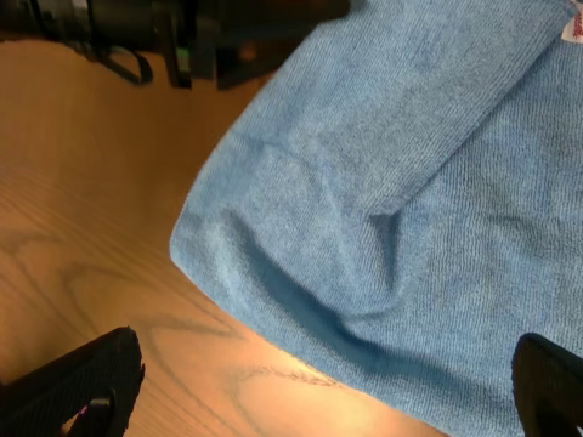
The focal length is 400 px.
The camera sees the spot at (321, 335) at a depth of 25.6 cm.
The spot at (459, 319) has a depth from the camera of 23.1 cm.
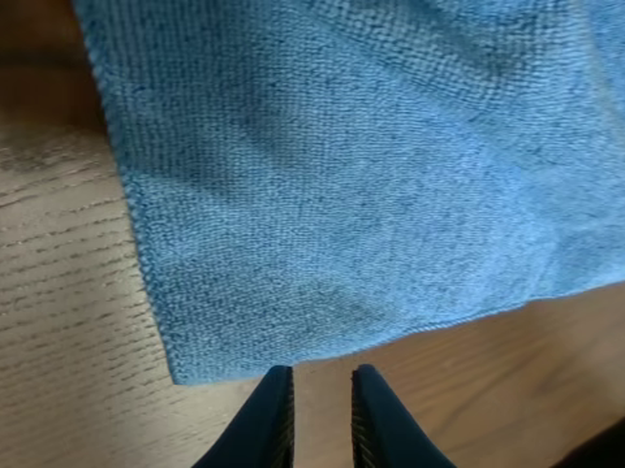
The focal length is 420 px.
The camera sees the spot at (129, 274) at a depth of 12.0 cm.
The spot at (607, 144) has a depth from the camera of 15.2 cm.
